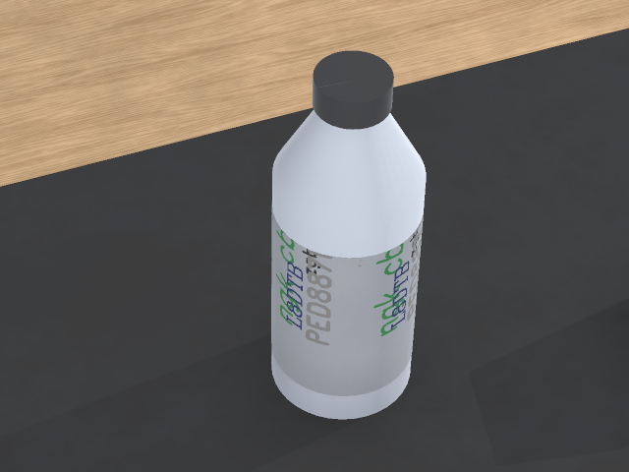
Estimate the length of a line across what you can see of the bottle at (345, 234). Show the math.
Actual size ≈ 5.9 cm
Edges: (272, 229), (421, 240)
Size in the image = √((421 − 272)² + (240 − 229)²) = 149 px
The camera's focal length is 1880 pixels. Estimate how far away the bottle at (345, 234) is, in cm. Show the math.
Distance from the camera = focal length × actual size ÷ size in the image = 1880 × 5.9 ÷ 149 = 74.4 cm
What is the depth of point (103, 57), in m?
1.934
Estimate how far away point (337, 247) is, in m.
0.716
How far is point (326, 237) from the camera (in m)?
0.714
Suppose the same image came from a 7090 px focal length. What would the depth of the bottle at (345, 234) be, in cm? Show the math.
Distance from the camera = focal length × actual size ÷ size in the image = 7090 × 5.9 ÷ 149 = 280.7 cm
